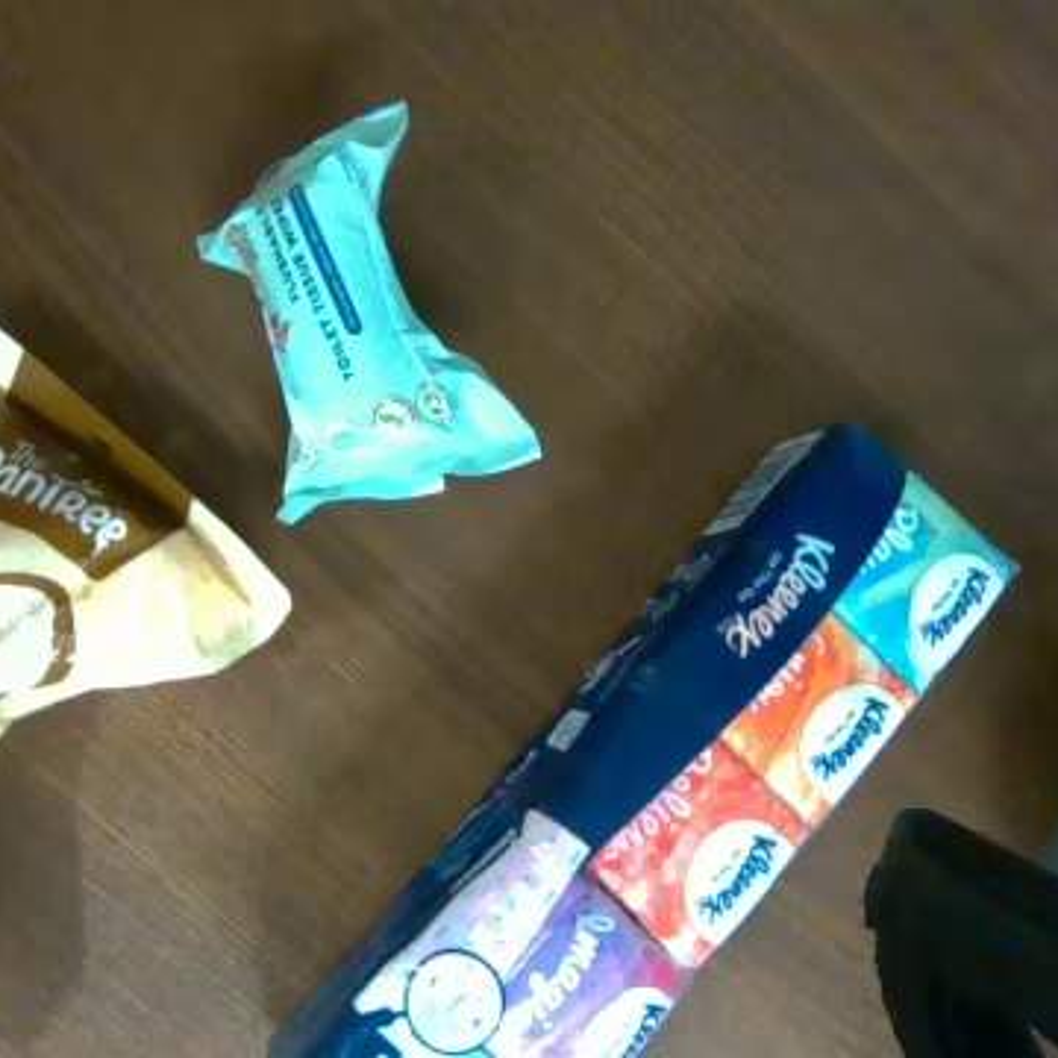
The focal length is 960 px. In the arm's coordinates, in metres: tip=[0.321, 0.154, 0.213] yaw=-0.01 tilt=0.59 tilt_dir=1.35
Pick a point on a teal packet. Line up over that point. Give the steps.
Teal packet: pixel (401, 415)
Spot straight below the gripper: (317, 712)
Offset right in the picture ≈ 0.022 m
Offset up in the picture ≈ 0.089 m
Picture right, in the arm's axes = (cos(yaw), sin(yaw)) = (cos(-0.01), sin(-0.01)) = (1.000, -0.010)
Picture up, in the arm's axes = (-sin(yaw), cos(yaw)) = (0.010, 1.000)
Move = offset right * picture right + offset up * picture up = 0.022 * (1.000, -0.010) + 0.089 * (0.010, 1.000) = (0.023, 0.089) m
Target = tip + move = (0.321, 0.154) + (0.023, 0.089) = (0.344, 0.243) m
Length of the move = sqrt(0.023^2 + 0.089^2) = 0.092 m
Lined up already (within 0.02 m)? 0.092 >= 0.02, so no
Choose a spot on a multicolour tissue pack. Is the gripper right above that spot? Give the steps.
Multicolour tissue pack: pixel (618, 853)
Spot straight below the gripper: (317, 712)
Offset right in the picture ≈ 0.082 m
Offset up in the picture ≈ -0.036 m
Picture right, in the arm's axes = (cos(yaw), sin(yaw)) = (cos(-0.01), sin(-0.01)) = (1.000, -0.010)
Picture up, in the arm's axes = (-sin(yaw), cos(yaw)) = (0.010, 1.000)
Move = offset right * picture right + offset up * picture up = 0.082 * (1.000, -0.010) + (-0.036) * (0.010, 1.000) = (0.082, -0.037) m
Target = tip + move = (0.321, 0.154) + (0.082, -0.037) = (0.403, 0.117) m
Length of the move = sqrt(0.082^2 + (-0.037)^2) = 0.090 m
Lined up (within 0.02 m)? 0.090 >= 0.02, so no
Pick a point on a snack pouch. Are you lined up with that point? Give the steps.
Snack pouch: pixel (69, 586)
Spot straight below the gripper: (317, 712)
Offset right in the picture ≈ -0.072 m
Offset up in the picture ≈ 0.037 m
Picture right, in the arm's axes = (cos(yaw), sin(yaw)) = (cos(-0.01), sin(-0.01)) = (1.000, -0.010)
Picture up, in the arm's axes = (-sin(yaw), cos(yaw)) = (0.010, 1.000)
Move = offset right * picture right + offset up * picture up = -0.072 * (1.000, -0.010) + 0.037 * (0.010, 1.000) = (-0.072, 0.038) m
Target = tip + move = (0.321, 0.154) + (-0.072, 0.038) = (0.249, 0.192) m
Length of the move = sqrt((-0.072)^2 + 0.038^2) = 0.081 m
Lined up (within 0.02 m)? 0.081 >= 0.02, so no
